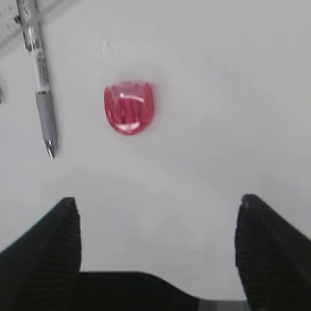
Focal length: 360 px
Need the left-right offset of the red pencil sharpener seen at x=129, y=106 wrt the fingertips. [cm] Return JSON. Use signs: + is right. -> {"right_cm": -1.7}
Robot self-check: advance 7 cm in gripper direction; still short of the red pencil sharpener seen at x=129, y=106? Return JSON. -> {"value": true}
